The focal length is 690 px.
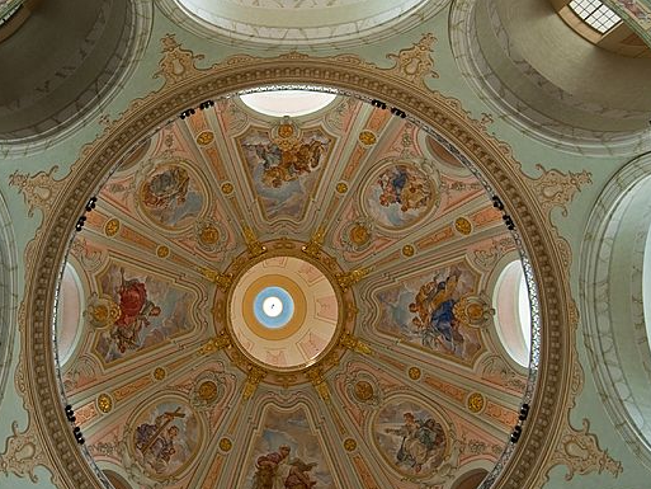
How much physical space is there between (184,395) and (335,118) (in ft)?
29.8

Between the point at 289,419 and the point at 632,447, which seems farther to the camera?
the point at 289,419

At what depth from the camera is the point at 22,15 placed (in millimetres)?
13283

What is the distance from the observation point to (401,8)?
13.7 meters

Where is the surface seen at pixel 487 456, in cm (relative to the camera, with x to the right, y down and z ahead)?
(416, 547, 1842)

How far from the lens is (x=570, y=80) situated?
1413cm

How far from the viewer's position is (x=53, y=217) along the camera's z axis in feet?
45.2

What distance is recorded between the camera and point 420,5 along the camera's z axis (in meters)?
13.4

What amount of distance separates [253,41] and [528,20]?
5.50 m

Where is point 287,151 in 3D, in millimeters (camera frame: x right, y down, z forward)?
(-1100, -2633, 19576)

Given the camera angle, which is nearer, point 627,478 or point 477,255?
point 627,478

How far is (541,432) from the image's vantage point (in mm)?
14644

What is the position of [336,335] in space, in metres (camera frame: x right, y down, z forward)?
(0.32, 2.79, 21.32)

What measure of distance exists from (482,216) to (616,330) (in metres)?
5.80

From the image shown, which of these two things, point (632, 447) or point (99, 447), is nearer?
point (632, 447)

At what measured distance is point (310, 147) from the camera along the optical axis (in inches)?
772

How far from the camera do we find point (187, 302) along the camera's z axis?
20.7 meters

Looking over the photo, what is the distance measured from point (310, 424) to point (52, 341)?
924 cm

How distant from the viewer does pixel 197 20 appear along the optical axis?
13564 mm

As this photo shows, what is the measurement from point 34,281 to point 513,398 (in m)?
12.1

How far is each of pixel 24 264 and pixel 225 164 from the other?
728cm
